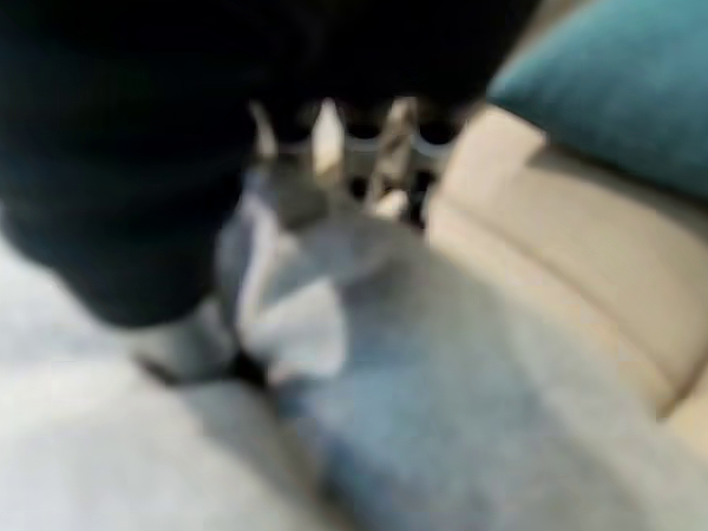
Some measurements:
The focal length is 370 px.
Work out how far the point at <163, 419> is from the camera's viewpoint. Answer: 8.0 cm
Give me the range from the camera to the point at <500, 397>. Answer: 9.3 cm
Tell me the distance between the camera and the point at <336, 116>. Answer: 11.3 cm
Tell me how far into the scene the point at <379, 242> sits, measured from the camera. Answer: 10.8 cm
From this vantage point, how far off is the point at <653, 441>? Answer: 9.2 cm
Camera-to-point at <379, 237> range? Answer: 10.9 cm
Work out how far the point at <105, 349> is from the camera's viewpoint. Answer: 9.0 cm
